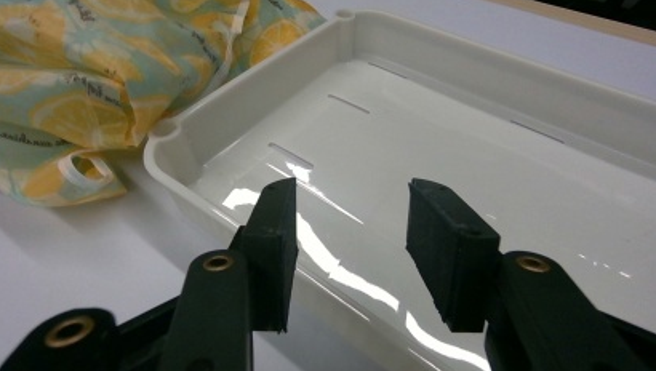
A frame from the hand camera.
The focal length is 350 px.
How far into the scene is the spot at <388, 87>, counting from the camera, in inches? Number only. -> 10.4
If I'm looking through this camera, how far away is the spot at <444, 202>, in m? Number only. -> 0.086
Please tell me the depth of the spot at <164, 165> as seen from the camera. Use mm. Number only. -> 173
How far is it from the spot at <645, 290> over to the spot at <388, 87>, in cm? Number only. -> 19.0
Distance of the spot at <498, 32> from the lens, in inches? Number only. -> 12.8
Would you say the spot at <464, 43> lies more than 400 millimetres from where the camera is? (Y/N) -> N
